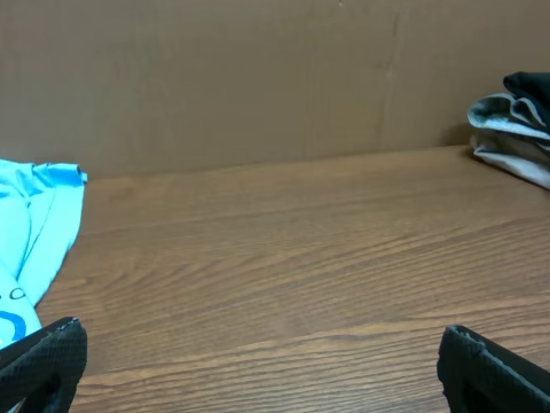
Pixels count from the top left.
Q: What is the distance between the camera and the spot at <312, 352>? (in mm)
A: Roughly 299 millimetres
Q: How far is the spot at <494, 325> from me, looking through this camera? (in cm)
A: Roughly 32.6 centimetres
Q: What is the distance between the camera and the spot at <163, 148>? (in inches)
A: Roughly 23.0 inches
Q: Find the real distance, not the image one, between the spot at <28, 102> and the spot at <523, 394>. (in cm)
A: Roughly 60.7 centimetres
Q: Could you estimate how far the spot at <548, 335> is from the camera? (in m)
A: Roughly 0.316 metres
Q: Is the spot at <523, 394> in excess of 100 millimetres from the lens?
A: No
